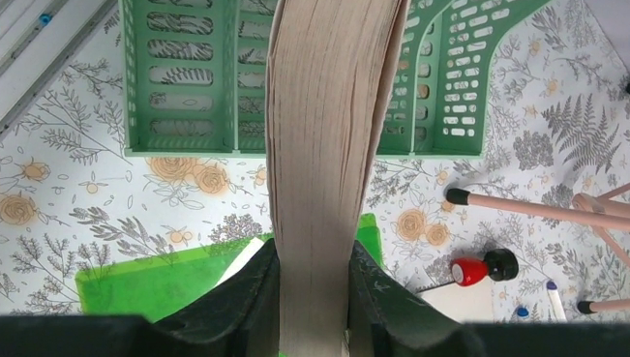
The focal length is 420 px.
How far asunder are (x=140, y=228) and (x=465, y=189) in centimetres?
37.7

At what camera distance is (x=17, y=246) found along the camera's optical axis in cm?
37.5

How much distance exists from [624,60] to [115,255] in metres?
0.68

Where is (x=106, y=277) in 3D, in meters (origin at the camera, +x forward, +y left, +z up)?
(0.400, 0.201, -0.096)

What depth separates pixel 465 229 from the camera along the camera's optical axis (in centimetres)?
52.6

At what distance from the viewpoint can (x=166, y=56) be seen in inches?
15.38

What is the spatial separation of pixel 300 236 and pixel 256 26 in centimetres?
34.4

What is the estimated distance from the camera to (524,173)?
54.3 centimetres

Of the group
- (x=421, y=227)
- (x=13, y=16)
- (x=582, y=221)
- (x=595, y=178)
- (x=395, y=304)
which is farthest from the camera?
(x=595, y=178)

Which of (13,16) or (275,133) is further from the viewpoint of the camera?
(13,16)

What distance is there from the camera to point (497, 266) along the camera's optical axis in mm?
512

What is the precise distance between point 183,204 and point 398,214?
24.3 centimetres

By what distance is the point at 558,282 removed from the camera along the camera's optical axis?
592 mm

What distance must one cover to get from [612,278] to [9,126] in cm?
80.1

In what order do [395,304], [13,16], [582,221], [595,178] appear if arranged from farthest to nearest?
[595,178] > [582,221] > [13,16] > [395,304]

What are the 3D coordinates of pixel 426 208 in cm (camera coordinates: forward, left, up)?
(50.4, -13.5, -3.7)

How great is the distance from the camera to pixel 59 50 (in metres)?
0.38

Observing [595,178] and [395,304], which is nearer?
[395,304]

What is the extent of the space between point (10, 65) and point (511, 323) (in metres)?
0.46

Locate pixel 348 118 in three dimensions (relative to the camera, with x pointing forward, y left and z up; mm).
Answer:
(104, -8, 15)

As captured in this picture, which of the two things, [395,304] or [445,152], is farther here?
[445,152]

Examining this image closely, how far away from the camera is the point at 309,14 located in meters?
0.10

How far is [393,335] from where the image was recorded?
2.41 inches
